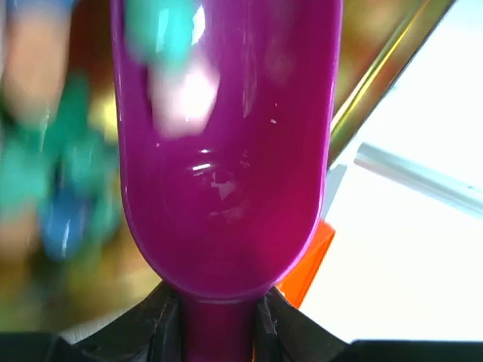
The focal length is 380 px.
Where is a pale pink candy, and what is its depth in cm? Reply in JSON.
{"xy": [184, 96], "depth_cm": 11.4}
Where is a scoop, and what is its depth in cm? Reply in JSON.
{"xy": [221, 201], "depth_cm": 12.8}
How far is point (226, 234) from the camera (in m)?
0.125
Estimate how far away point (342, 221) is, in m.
0.633
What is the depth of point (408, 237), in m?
0.575
